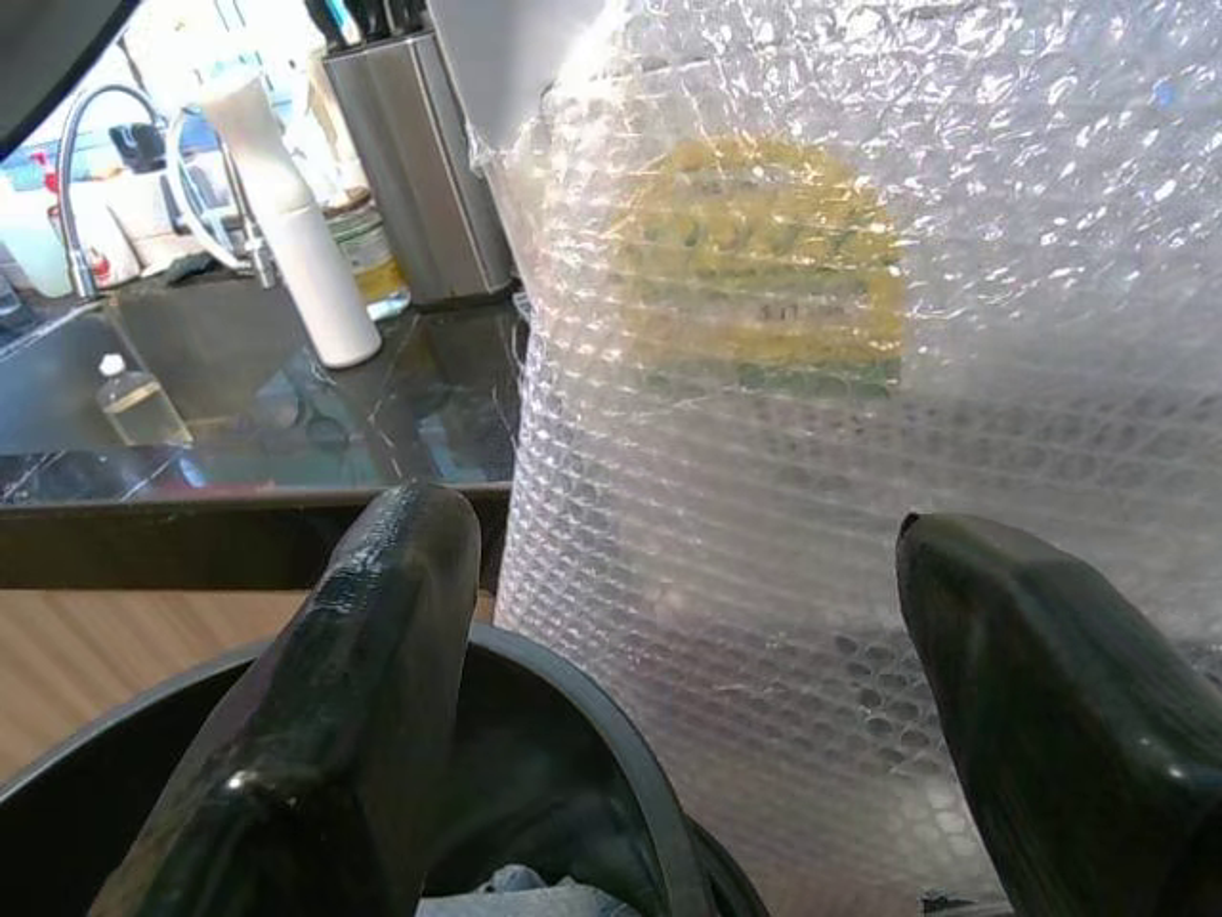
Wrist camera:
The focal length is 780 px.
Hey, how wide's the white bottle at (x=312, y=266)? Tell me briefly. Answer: Around 4.6 centimeters, I'd say.
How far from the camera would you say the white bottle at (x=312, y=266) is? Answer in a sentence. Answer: The depth is 64.8 centimeters.
